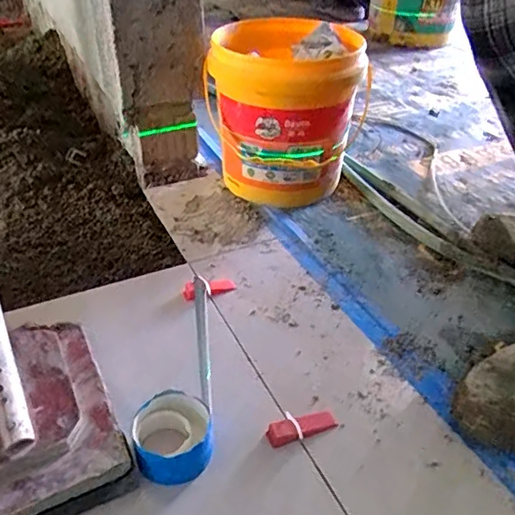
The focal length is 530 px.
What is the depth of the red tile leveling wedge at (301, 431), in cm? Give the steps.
Edges: (266, 438), (332, 415)
Actual size ≈ 7.1 cm
Size in the image = √((332 − 266)² + (438 − 415)²) = 70 px
Depth = focal length × actual size / size in the image = 530 × 7.1 / 70 = 53.8 cm
